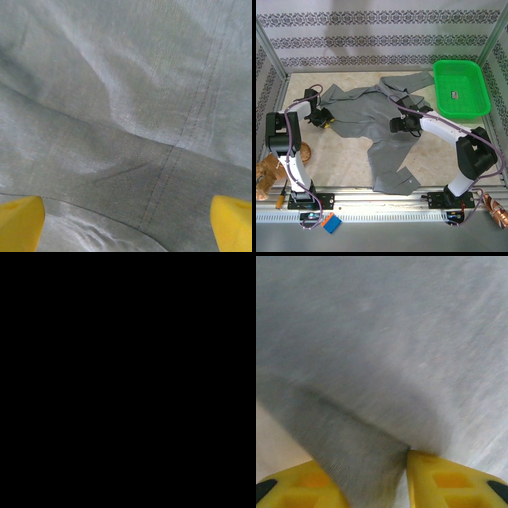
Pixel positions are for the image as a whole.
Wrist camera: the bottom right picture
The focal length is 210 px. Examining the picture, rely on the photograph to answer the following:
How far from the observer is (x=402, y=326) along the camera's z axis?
0.245 ft

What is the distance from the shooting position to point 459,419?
11.0 cm

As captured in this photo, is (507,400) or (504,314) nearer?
(504,314)

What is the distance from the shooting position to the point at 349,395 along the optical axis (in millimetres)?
78

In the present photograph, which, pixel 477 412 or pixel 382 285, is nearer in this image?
pixel 382 285

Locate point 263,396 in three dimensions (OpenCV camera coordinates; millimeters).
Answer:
(-39, 5, 66)

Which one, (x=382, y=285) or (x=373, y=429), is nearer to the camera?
(x=382, y=285)

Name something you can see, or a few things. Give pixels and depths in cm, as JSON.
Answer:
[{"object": "grey fabric", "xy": [367, 466], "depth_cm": 8.4}]

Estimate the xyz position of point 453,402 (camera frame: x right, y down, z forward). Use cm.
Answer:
(3.5, 1.0, 10.2)

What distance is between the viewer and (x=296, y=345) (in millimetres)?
64

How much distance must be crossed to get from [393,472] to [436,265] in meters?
0.084

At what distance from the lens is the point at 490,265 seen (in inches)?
3.07

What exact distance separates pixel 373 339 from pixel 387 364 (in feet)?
0.038

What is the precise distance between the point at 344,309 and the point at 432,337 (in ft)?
0.120

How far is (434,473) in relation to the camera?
2.74 inches

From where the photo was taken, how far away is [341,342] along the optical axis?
0.226ft

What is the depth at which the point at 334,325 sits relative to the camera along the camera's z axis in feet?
0.215
